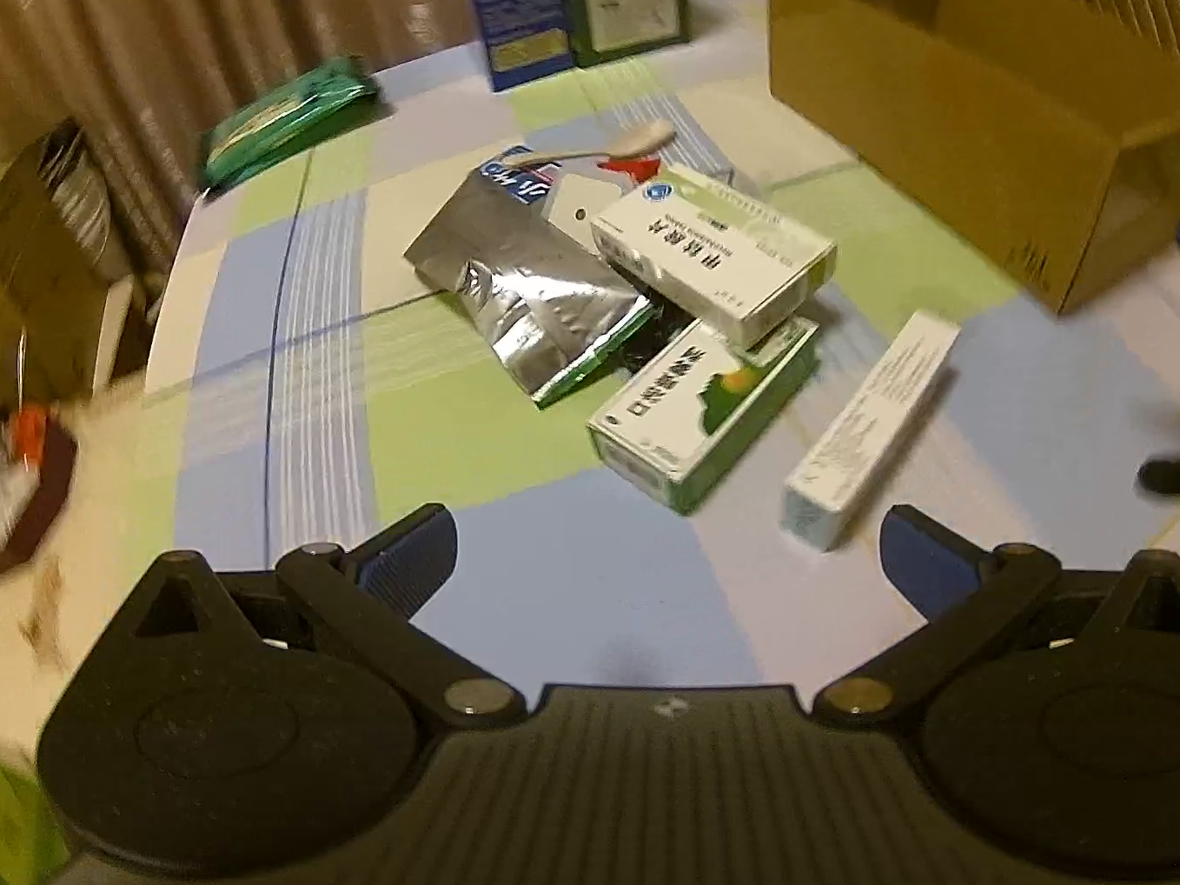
Find the checked tablecloth. Give the pixel, then the depth in centimeters.
Answer: (328,337), 41 cm
At which pixel can you see an open cardboard box, and how far away, in centimeters?
Answer: (996,103), 33 cm
Point to a green packet.
Answer: (285,116)
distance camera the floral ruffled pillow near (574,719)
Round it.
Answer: not found
